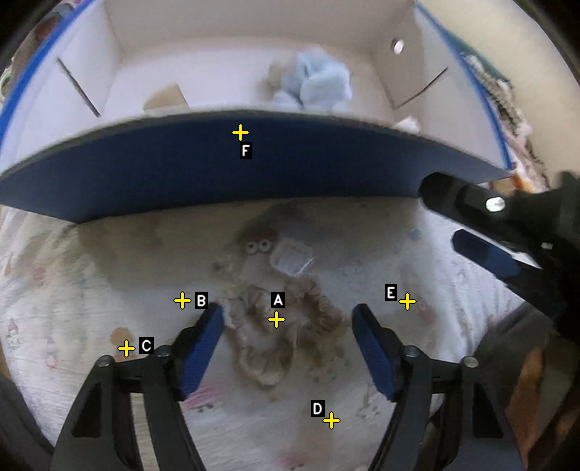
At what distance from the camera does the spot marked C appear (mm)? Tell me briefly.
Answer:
Around 104 mm.
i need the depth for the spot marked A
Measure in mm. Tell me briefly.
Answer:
126 mm.
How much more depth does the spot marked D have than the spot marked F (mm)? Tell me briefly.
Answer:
About 52 mm further away.
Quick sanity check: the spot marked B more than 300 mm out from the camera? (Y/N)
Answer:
N
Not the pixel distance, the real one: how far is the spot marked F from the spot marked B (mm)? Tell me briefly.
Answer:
It comes to 108 mm.
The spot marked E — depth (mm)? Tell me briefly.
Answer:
Somewhere near 155 mm.
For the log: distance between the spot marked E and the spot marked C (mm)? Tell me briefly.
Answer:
roughly 205 mm
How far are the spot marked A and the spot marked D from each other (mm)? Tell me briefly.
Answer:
Roughly 82 mm in a straight line.
